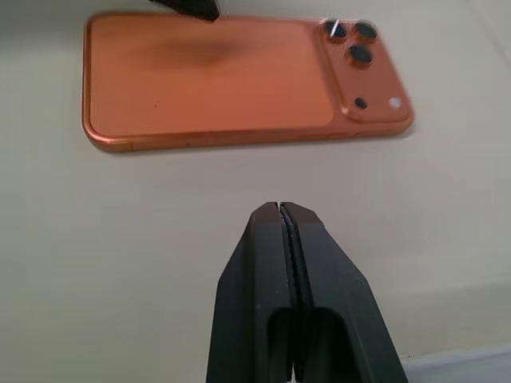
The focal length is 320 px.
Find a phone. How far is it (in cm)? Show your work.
Position in the image: (346, 89)
Opposite edges: (83, 82), (399, 82)
Span in pixels = 399 - 83 = 316 px
Real span ≈ 18.2 cm
Distance = focal length · real span / span in pixels = 320 · 18.2 / 316 = 18.4 cm
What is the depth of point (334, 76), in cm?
19.0
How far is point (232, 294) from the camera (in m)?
0.063
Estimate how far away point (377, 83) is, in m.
0.193
